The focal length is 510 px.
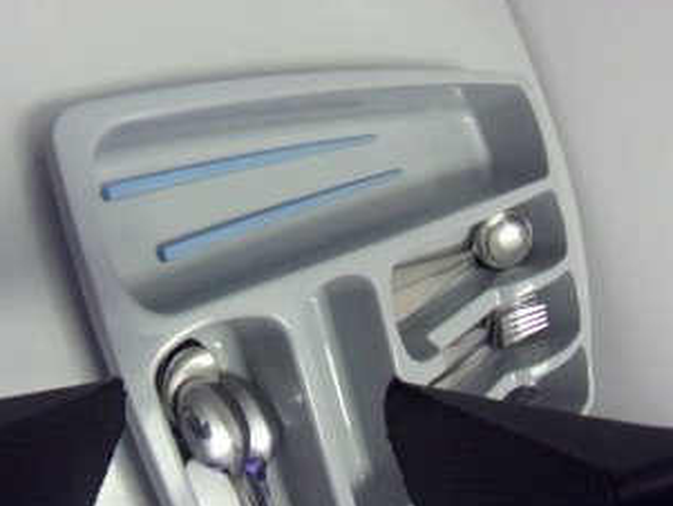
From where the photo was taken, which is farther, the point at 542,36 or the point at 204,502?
the point at 542,36

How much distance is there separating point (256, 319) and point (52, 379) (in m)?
0.083

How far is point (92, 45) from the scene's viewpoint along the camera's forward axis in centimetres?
19.5

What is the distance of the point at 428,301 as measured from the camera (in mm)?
325

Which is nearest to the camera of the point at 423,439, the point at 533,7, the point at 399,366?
the point at 423,439

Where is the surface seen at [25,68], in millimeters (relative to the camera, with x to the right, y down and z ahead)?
(-126, -79, 173)

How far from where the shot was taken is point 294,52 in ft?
0.926

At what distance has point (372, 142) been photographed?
0.316 metres

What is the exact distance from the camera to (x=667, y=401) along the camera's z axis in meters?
0.593

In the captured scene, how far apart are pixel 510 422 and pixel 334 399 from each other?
18.6 centimetres

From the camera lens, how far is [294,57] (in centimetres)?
28.1

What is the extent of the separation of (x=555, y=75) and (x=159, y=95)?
0.548 meters

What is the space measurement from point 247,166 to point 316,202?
0.045m

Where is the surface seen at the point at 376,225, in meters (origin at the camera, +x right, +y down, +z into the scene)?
(0.024, -0.016, 0.301)

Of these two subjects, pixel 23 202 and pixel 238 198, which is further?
pixel 238 198

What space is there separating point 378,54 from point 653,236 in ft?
1.461

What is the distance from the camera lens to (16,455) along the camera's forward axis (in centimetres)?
5.7

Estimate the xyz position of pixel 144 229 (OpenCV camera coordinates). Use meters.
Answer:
(-0.080, -0.010, 0.202)

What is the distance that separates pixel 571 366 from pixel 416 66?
279 millimetres

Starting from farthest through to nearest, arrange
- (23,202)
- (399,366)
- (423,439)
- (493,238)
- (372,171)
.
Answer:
(493,238)
(372,171)
(399,366)
(23,202)
(423,439)

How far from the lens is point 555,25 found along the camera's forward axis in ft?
1.786

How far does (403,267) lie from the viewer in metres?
0.310

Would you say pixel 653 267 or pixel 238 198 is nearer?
pixel 238 198
